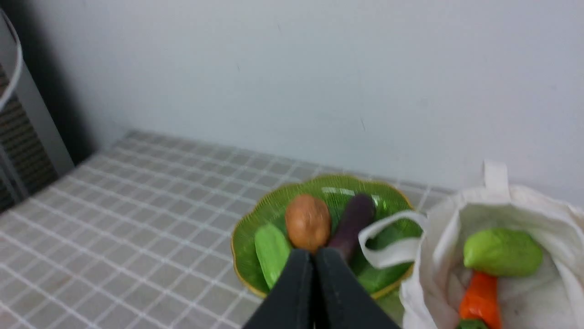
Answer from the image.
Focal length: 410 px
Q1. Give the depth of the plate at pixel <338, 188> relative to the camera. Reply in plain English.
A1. Close to 54.9 cm.

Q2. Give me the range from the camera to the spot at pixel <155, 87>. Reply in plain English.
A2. The spot at pixel <155, 87> sits about 74.9 cm away.

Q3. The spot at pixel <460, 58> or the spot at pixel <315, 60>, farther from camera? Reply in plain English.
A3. The spot at pixel <315, 60> is more distant.

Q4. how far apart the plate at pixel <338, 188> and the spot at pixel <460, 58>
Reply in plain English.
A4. My estimate is 21.5 cm.

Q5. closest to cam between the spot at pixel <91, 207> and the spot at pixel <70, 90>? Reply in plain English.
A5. It looks like the spot at pixel <91, 207> is nearer.

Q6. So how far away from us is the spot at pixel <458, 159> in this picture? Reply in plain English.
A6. The depth is 55.8 cm.

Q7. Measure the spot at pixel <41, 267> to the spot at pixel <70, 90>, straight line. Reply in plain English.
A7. 48.8 cm

